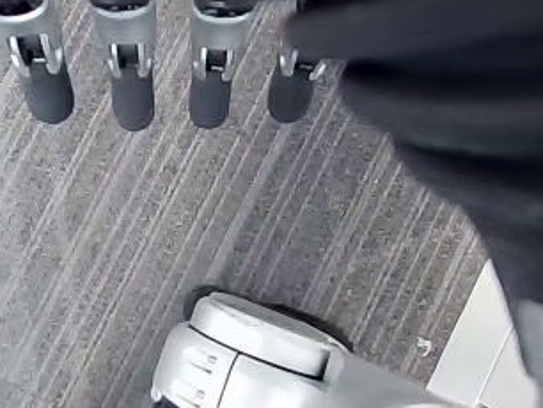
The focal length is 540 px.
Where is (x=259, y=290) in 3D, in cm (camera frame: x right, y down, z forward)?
(-1.3, 8.9, 58.5)

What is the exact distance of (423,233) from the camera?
1.952 ft

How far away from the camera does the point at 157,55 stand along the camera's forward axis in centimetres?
54.8

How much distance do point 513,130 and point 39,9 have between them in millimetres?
122

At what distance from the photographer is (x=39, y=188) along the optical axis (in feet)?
1.80

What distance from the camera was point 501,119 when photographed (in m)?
0.07

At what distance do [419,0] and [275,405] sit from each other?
0.28 meters

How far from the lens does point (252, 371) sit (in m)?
0.32

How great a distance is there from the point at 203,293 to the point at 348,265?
0.16 metres

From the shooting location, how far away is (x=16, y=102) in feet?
1.75

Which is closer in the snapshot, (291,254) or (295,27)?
(295,27)

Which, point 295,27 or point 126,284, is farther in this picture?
point 126,284

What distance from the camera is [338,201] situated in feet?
1.91

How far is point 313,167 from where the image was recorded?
0.58 m

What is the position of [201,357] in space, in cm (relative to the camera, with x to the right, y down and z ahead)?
(-4.2, 8.9, 33.0)

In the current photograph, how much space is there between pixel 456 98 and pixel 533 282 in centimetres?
3.5

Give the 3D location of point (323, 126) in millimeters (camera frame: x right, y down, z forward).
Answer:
(56, -83, 573)

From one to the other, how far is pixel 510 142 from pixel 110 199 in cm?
52.3

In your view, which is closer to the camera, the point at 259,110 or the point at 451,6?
the point at 451,6

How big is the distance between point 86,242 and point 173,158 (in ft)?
0.41

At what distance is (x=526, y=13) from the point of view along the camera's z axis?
0.06 metres
